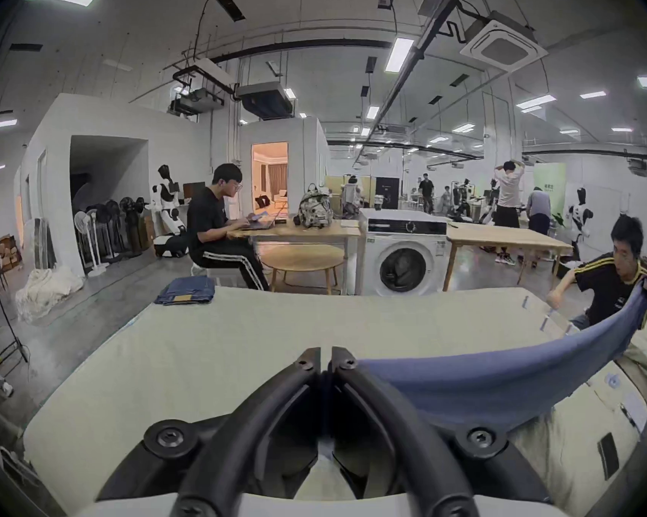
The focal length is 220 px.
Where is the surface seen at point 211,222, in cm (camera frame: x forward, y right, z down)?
(147.1, -84.2, -27.0)

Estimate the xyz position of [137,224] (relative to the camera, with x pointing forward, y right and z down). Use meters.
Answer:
(3.337, -3.796, -0.684)

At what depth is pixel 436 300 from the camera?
0.906 metres

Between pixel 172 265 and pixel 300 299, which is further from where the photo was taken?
pixel 172 265

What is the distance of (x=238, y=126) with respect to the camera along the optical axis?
509.9cm

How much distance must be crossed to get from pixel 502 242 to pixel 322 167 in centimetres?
560.1

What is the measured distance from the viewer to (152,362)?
480mm

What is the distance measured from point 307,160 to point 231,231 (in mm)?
5046

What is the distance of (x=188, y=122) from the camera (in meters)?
4.001

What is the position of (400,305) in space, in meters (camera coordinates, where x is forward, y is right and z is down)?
(0.882, 0.331, 0.203)

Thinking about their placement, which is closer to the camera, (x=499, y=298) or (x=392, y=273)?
(x=499, y=298)

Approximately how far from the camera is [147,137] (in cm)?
300.0

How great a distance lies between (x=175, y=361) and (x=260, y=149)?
6.877 meters

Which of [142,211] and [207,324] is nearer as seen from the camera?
[207,324]

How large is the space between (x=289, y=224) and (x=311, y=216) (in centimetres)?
19.5

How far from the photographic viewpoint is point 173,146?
374.1cm

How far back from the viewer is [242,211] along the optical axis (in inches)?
225.39

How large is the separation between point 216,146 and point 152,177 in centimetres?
225.5

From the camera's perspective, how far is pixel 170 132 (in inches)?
139.24

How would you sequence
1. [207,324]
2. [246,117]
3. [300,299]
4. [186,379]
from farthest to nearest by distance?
[246,117] > [300,299] > [207,324] > [186,379]

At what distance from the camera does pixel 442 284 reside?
1.468m

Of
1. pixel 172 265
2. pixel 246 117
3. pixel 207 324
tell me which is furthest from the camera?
pixel 246 117

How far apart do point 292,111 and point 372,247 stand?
5.544m
